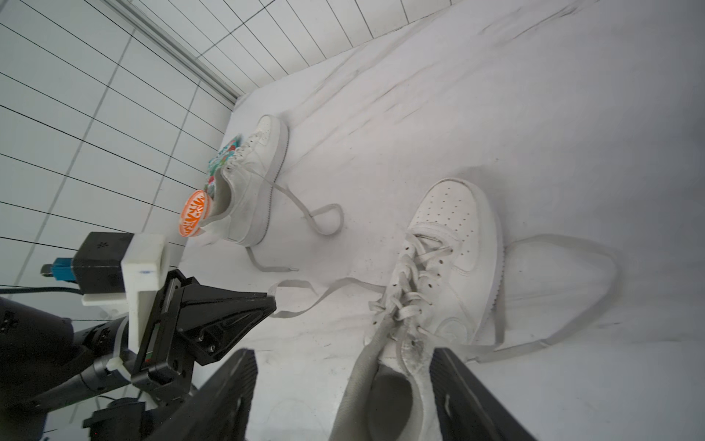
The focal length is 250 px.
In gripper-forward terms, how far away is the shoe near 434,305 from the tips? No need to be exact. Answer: 10 cm
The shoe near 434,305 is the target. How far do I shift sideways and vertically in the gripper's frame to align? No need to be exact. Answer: Right by 8 cm, down by 7 cm
